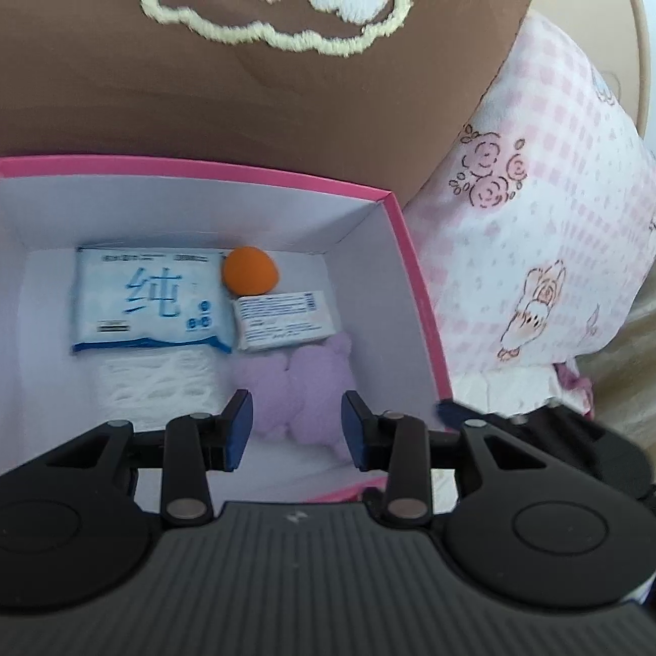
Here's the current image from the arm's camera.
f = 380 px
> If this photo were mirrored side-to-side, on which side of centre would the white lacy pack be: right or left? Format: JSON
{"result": "right"}
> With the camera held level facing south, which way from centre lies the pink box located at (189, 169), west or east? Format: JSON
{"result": "east"}
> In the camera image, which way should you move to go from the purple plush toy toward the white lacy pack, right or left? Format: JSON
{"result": "left"}
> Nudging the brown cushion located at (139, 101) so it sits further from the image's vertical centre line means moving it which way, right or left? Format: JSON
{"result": "left"}
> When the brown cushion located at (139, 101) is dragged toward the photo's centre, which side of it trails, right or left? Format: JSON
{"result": "left"}
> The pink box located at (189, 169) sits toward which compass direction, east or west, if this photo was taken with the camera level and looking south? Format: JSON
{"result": "east"}
